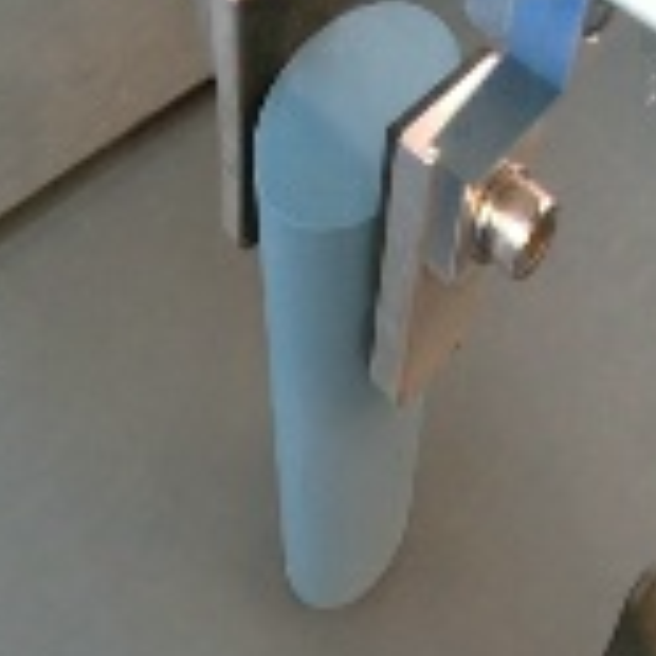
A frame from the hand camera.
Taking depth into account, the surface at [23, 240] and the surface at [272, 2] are 6.3 in apart.
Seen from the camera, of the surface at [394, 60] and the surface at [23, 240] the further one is the surface at [23, 240].
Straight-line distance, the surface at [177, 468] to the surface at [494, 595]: 3.5 in.
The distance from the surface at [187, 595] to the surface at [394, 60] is 4.3 in.
